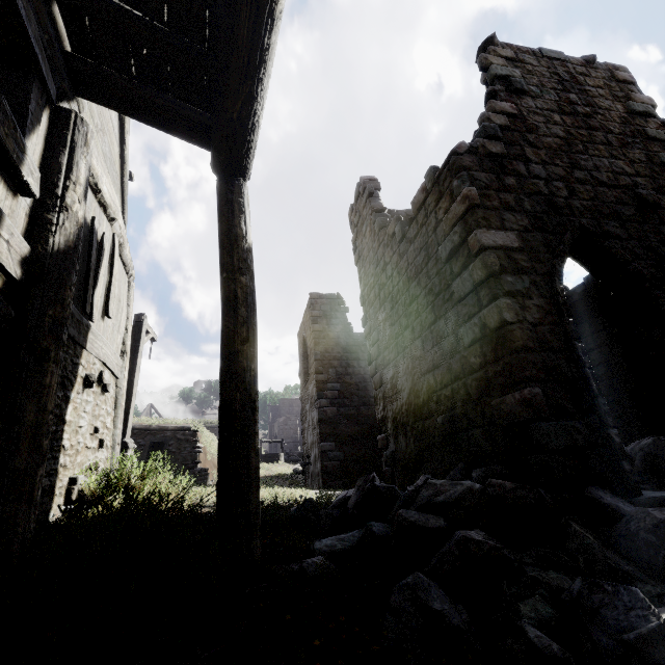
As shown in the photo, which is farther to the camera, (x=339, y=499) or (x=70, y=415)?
(x=339, y=499)

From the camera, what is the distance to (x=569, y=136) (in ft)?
22.3

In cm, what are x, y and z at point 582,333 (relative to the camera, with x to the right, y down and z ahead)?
(709, 1, 943)

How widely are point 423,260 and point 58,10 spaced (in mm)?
6259

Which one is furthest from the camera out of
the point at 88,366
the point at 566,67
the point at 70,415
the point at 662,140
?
the point at 566,67

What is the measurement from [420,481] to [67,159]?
240 inches

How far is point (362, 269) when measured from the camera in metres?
11.2

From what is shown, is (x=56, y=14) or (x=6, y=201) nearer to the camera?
(x=6, y=201)

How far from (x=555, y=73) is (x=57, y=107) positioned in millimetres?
9917

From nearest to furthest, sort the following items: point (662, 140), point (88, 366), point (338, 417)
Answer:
point (88, 366)
point (662, 140)
point (338, 417)

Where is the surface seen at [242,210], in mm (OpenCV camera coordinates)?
(-1182, -1605, 4371)

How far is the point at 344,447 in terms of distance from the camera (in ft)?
52.7

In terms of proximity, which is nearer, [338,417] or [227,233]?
[227,233]

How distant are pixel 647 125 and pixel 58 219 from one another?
37.9 feet

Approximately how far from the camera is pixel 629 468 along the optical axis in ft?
13.2

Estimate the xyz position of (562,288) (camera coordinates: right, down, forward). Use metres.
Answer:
(3.47, -0.67, 5.01)

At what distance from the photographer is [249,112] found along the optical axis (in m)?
3.68

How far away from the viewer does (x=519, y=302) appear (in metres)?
4.76

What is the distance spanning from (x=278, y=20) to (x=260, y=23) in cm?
21

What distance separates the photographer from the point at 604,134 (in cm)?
710

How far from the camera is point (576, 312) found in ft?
29.4

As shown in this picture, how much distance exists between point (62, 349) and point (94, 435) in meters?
3.38

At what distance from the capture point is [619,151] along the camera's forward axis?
22.8 ft
